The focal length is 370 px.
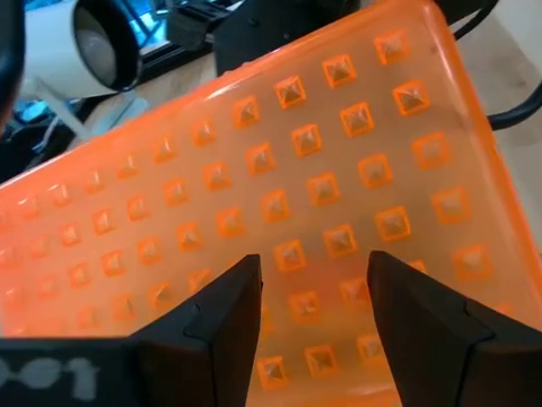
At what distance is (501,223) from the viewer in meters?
0.105

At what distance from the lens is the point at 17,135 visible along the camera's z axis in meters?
0.603

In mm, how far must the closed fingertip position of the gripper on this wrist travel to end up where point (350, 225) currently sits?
20

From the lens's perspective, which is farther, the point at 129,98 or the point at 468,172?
the point at 129,98

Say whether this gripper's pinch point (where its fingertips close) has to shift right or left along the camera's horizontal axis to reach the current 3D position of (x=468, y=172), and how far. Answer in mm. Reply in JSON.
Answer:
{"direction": "right", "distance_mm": 45}

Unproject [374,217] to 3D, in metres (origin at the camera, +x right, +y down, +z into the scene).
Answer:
(0.033, 0.005, 0.116)

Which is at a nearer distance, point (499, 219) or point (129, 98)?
point (499, 219)

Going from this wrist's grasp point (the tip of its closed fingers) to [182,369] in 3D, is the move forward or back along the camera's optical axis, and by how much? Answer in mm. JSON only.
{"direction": "back", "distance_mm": 64}

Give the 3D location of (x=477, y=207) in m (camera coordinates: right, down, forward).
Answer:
(0.062, 0.001, 0.107)

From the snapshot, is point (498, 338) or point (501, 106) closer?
point (498, 338)

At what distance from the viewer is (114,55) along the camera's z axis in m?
0.479

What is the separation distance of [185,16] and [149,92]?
1.203ft

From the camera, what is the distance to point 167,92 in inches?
21.54

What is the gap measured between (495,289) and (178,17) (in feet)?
0.791

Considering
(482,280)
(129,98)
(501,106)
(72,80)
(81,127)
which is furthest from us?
(129,98)

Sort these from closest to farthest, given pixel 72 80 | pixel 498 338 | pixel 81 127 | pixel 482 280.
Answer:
pixel 498 338, pixel 482 280, pixel 72 80, pixel 81 127

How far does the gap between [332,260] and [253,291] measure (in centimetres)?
4.0

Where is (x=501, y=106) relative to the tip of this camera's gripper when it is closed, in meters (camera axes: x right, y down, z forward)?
(0.143, -0.086, 0.134)

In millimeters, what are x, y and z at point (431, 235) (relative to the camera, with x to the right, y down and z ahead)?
(49, 10, 110)

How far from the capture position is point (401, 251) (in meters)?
0.113

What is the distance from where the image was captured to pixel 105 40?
46.7 centimetres

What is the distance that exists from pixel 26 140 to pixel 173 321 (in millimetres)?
669

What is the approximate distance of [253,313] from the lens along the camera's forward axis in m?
0.088

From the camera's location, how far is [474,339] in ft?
0.189

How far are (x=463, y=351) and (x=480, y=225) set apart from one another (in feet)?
0.195

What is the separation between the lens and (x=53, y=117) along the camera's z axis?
1.902ft
